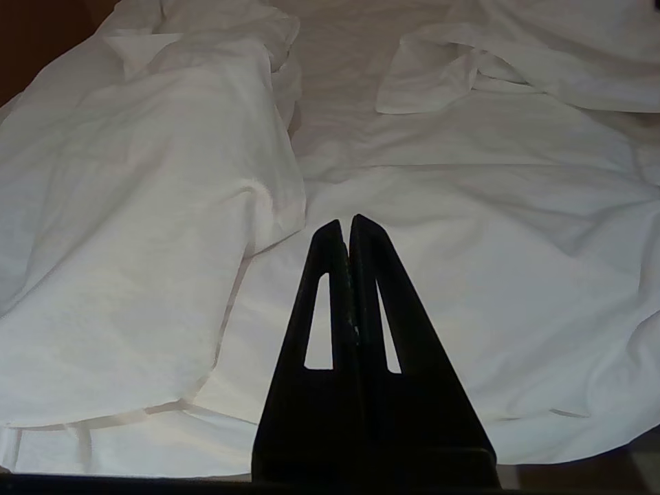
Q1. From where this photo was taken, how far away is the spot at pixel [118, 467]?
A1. 36 cm

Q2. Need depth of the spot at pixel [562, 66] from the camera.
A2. 52 cm

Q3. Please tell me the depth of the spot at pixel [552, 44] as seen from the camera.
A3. 56 cm

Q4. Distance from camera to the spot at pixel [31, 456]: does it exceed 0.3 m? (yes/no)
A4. Yes

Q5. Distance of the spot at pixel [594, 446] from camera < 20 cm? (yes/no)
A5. No

